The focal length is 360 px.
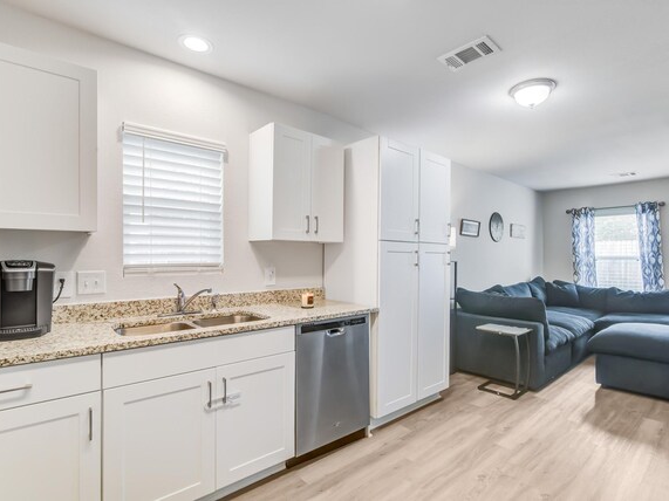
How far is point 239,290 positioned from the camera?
2642mm

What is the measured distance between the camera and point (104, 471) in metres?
1.57

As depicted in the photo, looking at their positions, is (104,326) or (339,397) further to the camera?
(339,397)

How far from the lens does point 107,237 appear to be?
2.15 metres

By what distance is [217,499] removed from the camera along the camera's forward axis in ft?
6.30

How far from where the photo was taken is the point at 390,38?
2087mm

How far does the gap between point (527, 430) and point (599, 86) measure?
258cm

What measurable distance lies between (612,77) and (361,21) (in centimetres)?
184

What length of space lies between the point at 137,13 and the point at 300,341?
6.46 feet

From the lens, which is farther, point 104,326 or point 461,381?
point 461,381

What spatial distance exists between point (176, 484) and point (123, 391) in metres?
0.54

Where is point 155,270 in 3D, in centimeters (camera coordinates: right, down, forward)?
(-110, 13, 230)

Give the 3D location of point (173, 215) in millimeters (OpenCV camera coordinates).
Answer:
(-1031, -223, 2397)

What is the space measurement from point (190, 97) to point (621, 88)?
3.06 meters

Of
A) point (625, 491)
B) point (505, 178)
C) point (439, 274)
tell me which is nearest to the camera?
point (625, 491)

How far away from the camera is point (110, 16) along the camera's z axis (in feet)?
6.43

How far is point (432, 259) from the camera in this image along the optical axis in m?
3.07

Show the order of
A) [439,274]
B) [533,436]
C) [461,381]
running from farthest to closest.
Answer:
[461,381] → [439,274] → [533,436]

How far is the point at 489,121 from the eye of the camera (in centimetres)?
330

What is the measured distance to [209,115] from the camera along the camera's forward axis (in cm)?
254

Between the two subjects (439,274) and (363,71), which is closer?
(363,71)

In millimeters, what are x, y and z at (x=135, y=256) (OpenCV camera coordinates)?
(-1194, 39, 2245)

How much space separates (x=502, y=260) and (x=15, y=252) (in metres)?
5.61
